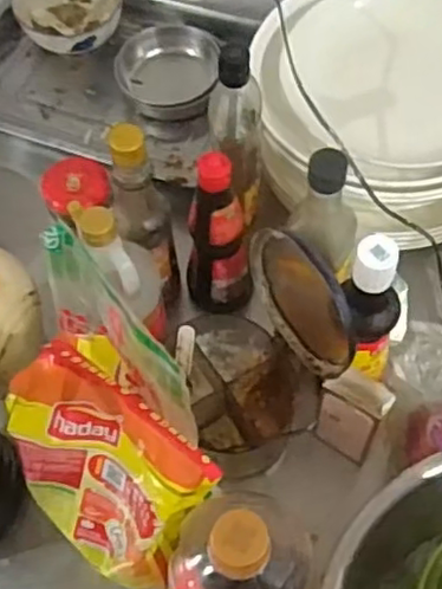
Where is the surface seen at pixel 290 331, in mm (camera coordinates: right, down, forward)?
(63, 34, 685)

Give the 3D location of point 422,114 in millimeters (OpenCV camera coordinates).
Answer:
(203, -181, 761)

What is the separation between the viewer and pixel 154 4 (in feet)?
3.028

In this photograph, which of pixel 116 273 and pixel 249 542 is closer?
pixel 249 542

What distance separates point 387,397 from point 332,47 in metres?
0.354

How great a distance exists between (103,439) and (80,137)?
43.9 centimetres

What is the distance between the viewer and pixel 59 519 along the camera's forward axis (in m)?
0.619

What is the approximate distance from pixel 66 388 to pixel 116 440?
0.053 meters

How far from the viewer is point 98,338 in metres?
0.596

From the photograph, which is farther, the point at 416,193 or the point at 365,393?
the point at 416,193

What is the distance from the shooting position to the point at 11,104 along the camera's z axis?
910 mm

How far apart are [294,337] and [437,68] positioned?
0.304m

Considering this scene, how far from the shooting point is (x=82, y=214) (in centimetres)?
60.5

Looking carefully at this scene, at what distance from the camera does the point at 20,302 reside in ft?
2.234

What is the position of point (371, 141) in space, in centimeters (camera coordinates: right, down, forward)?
(14.3, -14.5, 71.9)

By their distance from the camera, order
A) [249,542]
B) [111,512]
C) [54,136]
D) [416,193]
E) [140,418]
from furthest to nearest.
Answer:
[54,136]
[416,193]
[111,512]
[140,418]
[249,542]

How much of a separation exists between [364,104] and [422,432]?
1.048 feet

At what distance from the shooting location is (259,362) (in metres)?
0.747

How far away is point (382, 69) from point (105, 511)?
502 mm

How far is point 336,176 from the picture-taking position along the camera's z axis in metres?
0.572

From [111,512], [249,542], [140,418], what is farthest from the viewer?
[111,512]

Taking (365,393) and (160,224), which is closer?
(365,393)

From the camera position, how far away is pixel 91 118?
90.3 cm
